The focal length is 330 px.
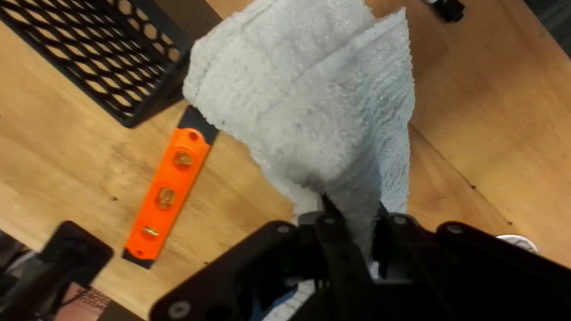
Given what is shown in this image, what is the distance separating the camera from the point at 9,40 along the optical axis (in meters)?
0.34

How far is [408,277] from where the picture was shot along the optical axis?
0.332 ft

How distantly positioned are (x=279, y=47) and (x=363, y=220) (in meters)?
0.08

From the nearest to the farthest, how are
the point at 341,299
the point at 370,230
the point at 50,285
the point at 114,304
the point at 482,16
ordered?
the point at 341,299
the point at 370,230
the point at 482,16
the point at 50,285
the point at 114,304

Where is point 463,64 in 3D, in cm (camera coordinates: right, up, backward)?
(17.2, 9.5, -32.0)

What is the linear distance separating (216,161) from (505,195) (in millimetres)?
330

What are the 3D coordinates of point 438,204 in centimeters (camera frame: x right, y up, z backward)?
(17.5, -4.9, -37.9)

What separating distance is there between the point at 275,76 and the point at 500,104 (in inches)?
11.52

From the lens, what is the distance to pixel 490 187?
1.203 feet

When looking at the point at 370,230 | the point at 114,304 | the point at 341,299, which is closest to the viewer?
the point at 341,299

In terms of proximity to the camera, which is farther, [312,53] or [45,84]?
[45,84]

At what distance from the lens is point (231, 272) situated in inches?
3.80

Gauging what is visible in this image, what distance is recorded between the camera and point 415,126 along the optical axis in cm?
34.5

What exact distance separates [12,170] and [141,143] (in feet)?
0.56

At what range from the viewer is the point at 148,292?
0.46 m

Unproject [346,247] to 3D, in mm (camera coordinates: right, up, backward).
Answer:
(19, -27, -102)

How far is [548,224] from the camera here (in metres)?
0.38

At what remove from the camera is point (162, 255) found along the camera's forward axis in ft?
1.42

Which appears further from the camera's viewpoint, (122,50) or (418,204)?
(418,204)

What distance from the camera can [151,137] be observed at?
369 mm

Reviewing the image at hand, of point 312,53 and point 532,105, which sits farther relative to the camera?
point 532,105

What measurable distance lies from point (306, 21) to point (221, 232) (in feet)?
1.05

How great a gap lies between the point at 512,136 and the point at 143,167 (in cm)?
40.8
